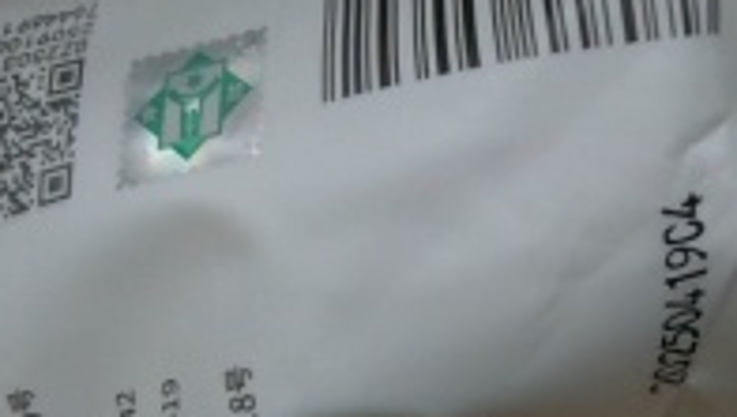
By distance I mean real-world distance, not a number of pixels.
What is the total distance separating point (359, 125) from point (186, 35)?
0.017m

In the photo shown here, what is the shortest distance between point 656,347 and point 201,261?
1.45 inches

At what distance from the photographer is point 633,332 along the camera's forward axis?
0.202 feet

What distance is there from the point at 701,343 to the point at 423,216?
2.5cm

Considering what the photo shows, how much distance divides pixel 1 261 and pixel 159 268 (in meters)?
0.014

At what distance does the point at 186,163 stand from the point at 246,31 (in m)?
0.012

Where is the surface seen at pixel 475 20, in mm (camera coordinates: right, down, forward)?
(8, -14, 63)

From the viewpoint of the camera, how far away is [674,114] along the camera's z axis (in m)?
0.059

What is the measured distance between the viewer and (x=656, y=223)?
0.193ft

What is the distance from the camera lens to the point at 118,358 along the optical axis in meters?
0.070

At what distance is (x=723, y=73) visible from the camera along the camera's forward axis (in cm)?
5.8

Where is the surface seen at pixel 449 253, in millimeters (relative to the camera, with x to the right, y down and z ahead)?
(6, 3, 61)

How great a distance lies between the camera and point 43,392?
0.071 meters

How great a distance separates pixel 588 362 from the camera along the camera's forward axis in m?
0.062

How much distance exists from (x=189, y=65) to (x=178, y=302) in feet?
0.063

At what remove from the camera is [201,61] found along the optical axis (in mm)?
70

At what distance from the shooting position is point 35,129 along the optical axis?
74 millimetres

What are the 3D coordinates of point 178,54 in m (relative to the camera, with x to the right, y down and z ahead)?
(-0.015, -0.012, 0.071)
